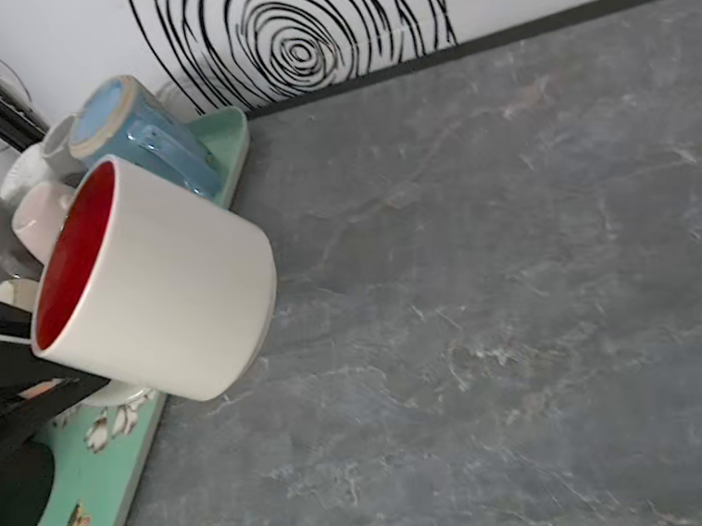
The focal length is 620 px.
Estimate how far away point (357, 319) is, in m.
0.411
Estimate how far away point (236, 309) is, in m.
0.254
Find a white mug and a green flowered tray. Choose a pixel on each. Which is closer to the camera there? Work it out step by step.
White mug: pixel (159, 284), depth ≈ 23.7 cm
Green flowered tray: pixel (97, 438), depth ≈ 51.7 cm
Depths: 23.7 < 51.7
Closer to the camera: white mug
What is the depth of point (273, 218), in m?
0.517
